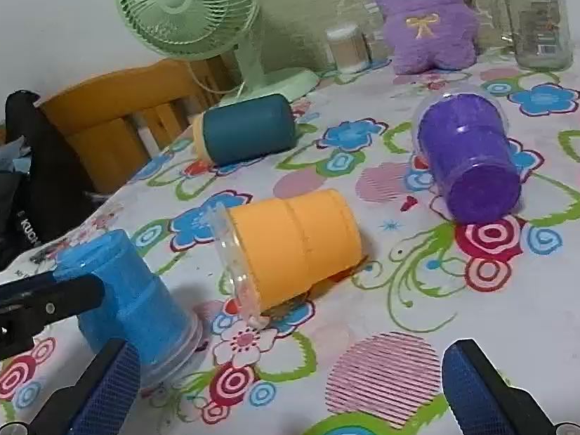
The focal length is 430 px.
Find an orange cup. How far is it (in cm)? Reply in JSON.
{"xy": [279, 246], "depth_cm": 23.9}
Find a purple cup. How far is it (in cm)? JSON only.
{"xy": [459, 126], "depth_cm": 26.6}
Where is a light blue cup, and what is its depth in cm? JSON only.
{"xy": [139, 310], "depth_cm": 22.8}
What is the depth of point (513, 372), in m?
0.179
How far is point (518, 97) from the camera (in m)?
0.408
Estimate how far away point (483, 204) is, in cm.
26.1
